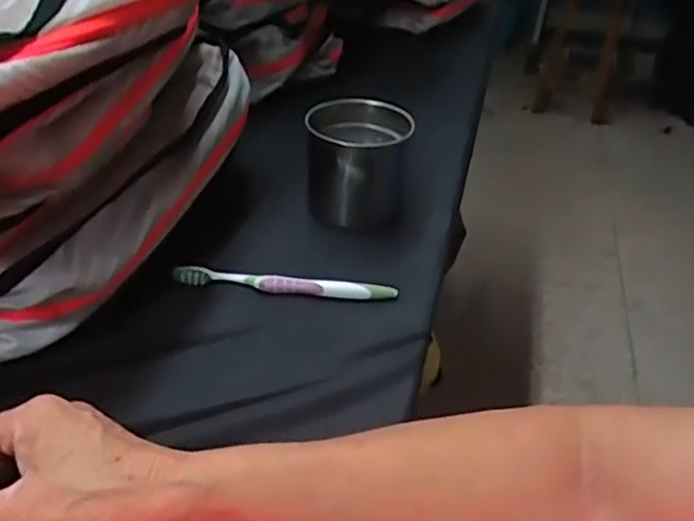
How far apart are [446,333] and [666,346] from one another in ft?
1.94

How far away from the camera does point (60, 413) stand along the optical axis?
1.079 ft

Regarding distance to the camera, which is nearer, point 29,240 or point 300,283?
point 29,240

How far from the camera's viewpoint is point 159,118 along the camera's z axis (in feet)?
1.81

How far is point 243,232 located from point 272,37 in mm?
301

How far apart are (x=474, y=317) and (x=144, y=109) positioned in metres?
1.23

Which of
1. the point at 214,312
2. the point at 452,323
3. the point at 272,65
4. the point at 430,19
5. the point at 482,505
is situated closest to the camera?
the point at 482,505

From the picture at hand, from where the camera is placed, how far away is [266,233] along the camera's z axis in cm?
64.9

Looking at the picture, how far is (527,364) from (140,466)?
1.45m

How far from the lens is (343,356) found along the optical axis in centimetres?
49.1

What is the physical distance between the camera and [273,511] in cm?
32.2

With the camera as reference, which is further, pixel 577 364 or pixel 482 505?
pixel 577 364

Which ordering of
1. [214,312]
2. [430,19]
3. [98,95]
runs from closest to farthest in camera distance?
[98,95] < [214,312] < [430,19]

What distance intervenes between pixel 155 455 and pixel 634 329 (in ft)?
5.25

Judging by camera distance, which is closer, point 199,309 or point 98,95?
point 98,95

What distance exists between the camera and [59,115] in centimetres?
42.5

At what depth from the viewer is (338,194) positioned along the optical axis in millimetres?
614

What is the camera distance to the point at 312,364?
1.573ft

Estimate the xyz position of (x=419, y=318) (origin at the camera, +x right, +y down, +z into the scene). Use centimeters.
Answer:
(6.0, 4.8, 53.4)

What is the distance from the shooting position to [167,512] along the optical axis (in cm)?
31.4

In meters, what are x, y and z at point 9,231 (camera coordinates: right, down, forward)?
(-0.228, -0.020, 0.438)

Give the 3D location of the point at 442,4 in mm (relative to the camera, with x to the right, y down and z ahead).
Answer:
(176, -471, 1189)

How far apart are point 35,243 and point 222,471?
226 millimetres
